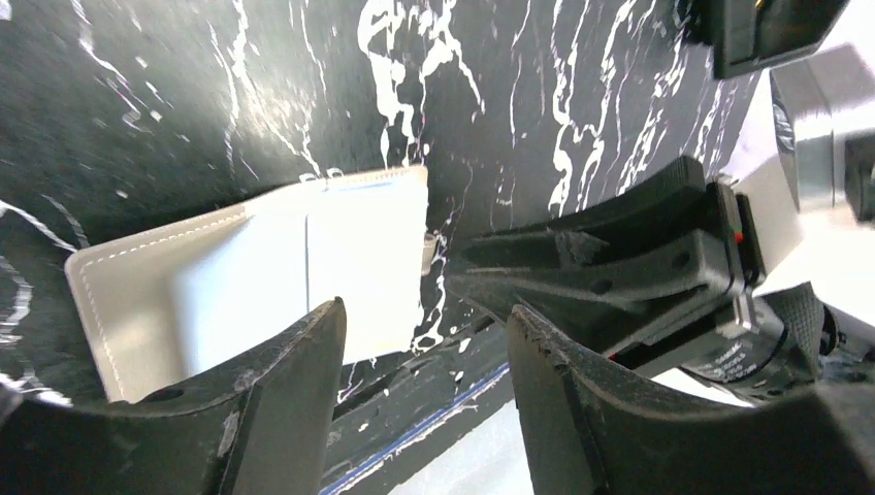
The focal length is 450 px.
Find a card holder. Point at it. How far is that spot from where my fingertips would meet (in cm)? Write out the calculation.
Where the fingertips would meet: pixel (422, 305), depth ≈ 14.9 cm
Card holder: pixel (190, 289), depth ≈ 18.1 cm
Ahead = object depth − fingertip depth = 18.1 − 14.9 = 3.2 cm
Right of the fingertips ≈ -9.5 cm
Down from the fingertips ≈ -0.3 cm
Distance = √(ahead² + right² + down²) = √(3.2² + (-9.5)² + (-0.3)²) = 10.0 cm
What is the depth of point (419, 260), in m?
0.255
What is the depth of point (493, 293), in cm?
22.5
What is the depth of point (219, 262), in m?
0.183
